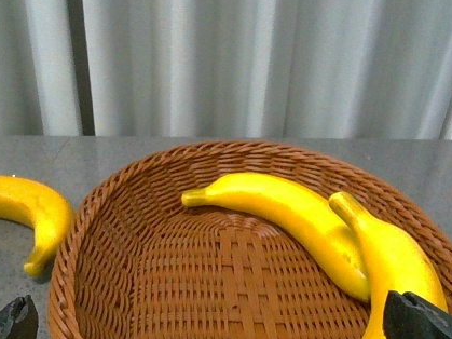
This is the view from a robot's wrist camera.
In which direction and by how much should the end effector translate sideways to align with the banana @ x=26, y=202? A rough figure will do. Don't use digits.
=> Left thirteen centimetres
From the tips of the fingers, how far forward along the approach axis is the banana @ x=26, y=202? A rough figure will do. Don't use digits.
=> Twenty-seven centimetres
